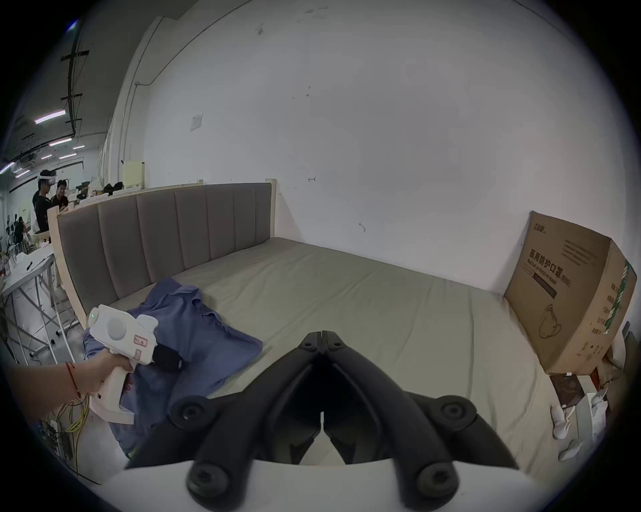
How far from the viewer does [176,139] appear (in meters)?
1.558

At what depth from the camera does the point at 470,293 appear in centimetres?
73.0

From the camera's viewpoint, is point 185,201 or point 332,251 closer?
point 185,201

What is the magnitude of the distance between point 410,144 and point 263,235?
3.266ft

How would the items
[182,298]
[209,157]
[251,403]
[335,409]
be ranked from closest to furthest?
[251,403] < [335,409] < [182,298] < [209,157]

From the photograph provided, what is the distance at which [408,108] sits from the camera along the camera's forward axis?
700mm

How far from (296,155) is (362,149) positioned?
404 millimetres

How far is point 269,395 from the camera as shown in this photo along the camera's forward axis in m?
0.056

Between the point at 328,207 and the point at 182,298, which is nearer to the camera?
the point at 182,298

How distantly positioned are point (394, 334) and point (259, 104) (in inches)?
60.97

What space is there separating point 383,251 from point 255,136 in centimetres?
114.6

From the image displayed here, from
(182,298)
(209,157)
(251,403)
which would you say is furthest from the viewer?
(209,157)

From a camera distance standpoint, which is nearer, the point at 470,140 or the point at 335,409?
the point at 335,409

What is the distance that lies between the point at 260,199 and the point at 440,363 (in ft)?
3.719

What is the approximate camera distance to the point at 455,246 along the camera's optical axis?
0.821 metres

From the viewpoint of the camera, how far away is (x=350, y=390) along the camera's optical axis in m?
0.065

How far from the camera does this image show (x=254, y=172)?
1.208 m

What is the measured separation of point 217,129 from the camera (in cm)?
123.9

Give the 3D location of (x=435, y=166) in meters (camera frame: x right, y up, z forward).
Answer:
(0.566, 0.438, 0.751)

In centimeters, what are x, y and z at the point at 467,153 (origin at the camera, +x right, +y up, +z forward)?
(72.1, 50.4, 65.0)

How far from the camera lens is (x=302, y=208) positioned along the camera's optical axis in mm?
1136

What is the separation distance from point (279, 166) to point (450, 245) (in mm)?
1107

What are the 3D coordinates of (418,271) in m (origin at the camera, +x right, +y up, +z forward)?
(0.539, -0.082, 0.948)
